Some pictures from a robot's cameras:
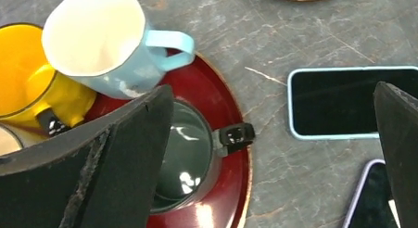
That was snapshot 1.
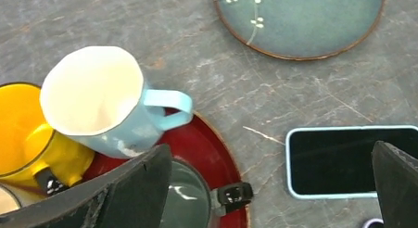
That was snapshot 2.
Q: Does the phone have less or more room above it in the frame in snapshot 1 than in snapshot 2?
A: less
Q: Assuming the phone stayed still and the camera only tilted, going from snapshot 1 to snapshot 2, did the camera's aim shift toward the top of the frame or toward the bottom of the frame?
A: toward the top of the frame
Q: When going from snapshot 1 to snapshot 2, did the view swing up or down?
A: up
